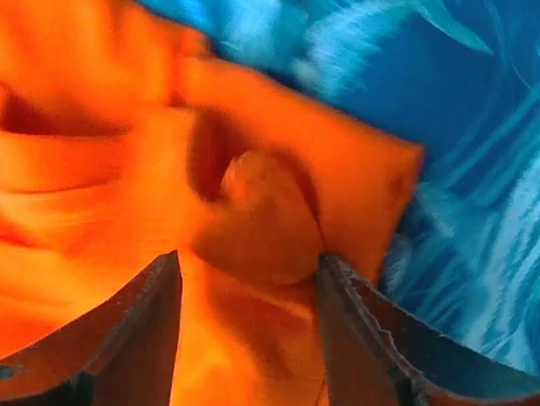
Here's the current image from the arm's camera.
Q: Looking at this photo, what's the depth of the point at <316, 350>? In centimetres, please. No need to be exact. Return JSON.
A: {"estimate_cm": 16}
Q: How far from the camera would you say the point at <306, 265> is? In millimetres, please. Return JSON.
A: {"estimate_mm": 153}
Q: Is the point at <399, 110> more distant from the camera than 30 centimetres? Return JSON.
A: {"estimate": false}
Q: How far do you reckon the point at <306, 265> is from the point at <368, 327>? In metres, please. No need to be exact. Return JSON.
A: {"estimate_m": 0.06}
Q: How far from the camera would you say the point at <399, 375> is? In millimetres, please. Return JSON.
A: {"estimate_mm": 72}
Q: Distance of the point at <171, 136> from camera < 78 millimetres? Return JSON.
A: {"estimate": false}
